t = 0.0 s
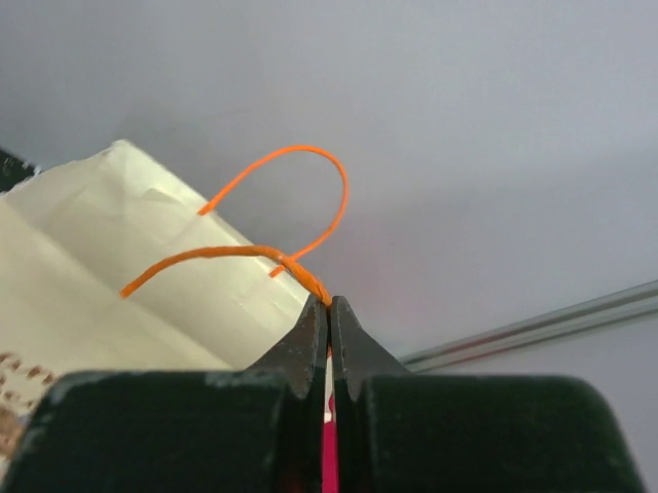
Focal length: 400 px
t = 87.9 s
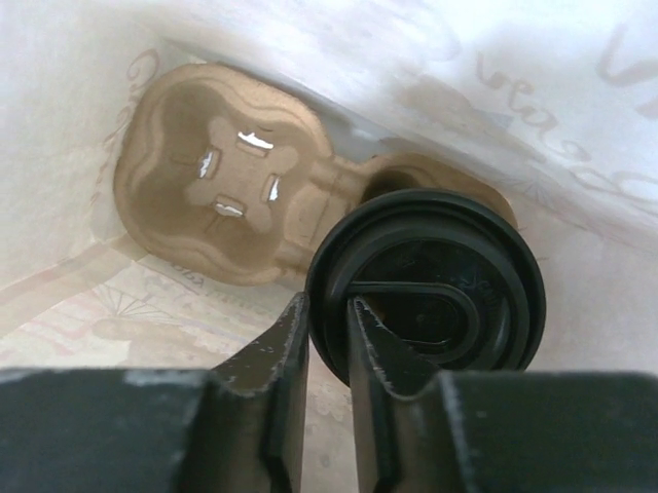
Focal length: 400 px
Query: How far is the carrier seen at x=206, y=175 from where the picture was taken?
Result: 7.9 in
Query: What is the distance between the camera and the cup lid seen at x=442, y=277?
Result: 5.4 in
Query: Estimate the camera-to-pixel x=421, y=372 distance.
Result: 3.1 in
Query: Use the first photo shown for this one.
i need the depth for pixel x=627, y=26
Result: 11.2 in
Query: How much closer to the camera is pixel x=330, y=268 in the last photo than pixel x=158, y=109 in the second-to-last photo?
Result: 10.9 in
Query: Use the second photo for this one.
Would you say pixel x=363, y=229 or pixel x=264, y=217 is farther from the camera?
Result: Pixel x=264, y=217
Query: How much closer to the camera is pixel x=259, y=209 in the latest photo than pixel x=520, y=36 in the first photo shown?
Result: 4.0 in
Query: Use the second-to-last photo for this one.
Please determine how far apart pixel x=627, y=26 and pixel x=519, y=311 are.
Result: 14.9 in
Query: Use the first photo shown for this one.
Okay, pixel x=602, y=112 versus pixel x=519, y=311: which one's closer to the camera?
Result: Pixel x=602, y=112
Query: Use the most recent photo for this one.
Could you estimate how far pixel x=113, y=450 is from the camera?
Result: 1.2 in
